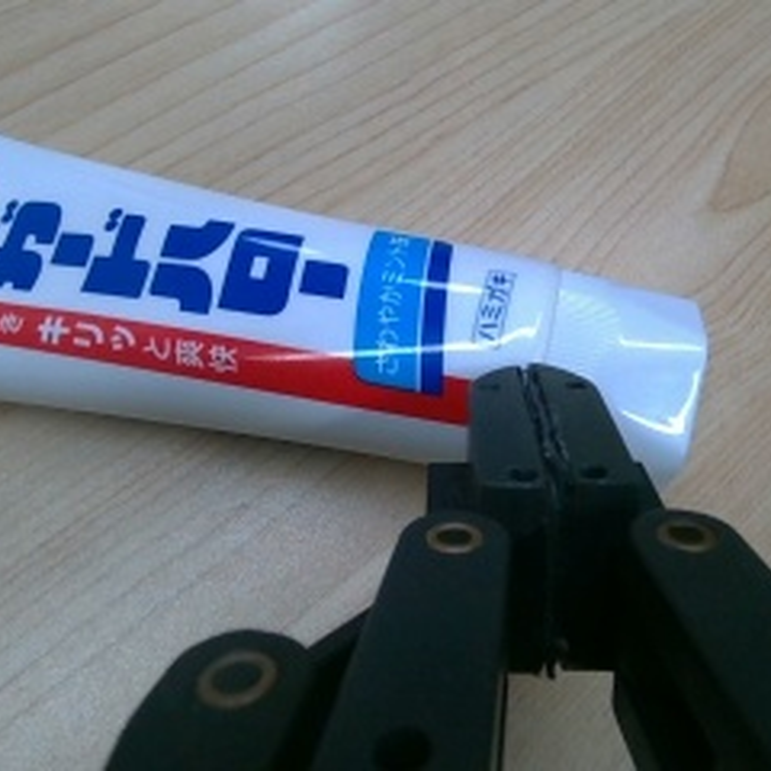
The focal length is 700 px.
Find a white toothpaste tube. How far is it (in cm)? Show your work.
Pixel: (91, 287)
Edge pixels: (247, 431), (278, 208)
Apparent span = sqrt((278 - 247)**2 + (431 - 208)**2) = 225 px
Physical span ~ 4.1 cm
Depth = focal length * physical span / apparent span = 700 * 4.1 / 225 = 12.8 cm
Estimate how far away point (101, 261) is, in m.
0.120
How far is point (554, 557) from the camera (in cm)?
7.7
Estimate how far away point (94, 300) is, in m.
0.118
